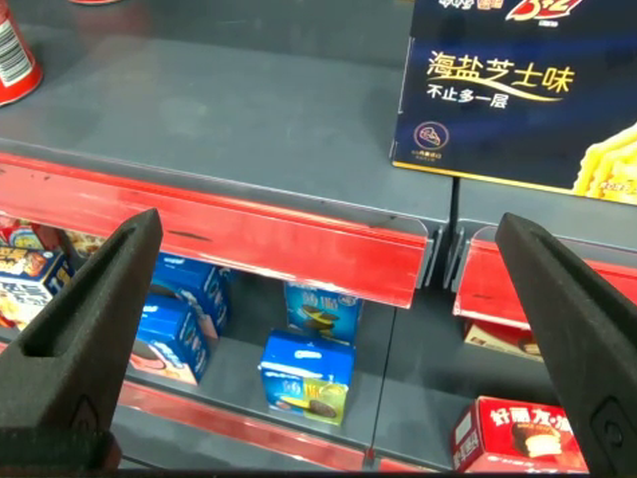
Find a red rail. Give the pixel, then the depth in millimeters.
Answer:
(209, 199), 236 millimeters

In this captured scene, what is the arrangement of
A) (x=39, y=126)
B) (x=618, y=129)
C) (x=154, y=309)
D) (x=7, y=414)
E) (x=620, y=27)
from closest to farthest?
(x=7, y=414) → (x=620, y=27) → (x=618, y=129) → (x=39, y=126) → (x=154, y=309)

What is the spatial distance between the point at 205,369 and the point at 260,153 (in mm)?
442

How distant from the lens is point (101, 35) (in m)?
0.36

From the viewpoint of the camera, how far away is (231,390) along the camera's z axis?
0.59 metres

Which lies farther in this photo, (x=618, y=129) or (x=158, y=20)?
(x=158, y=20)

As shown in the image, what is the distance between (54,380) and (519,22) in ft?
0.63

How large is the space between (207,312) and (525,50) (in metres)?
0.47

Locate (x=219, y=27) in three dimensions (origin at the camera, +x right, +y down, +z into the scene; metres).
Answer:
(-0.084, -0.178, 0.363)

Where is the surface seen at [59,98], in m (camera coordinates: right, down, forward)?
(-0.182, -0.099, 0.299)

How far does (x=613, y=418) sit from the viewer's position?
79mm

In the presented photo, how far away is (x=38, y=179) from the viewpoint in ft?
0.85

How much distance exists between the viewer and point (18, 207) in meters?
0.27

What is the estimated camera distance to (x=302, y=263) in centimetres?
23.9

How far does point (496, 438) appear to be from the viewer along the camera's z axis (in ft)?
1.44

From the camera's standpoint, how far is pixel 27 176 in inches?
10.19

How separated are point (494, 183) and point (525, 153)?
2.3 cm

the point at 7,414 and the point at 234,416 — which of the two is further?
the point at 234,416
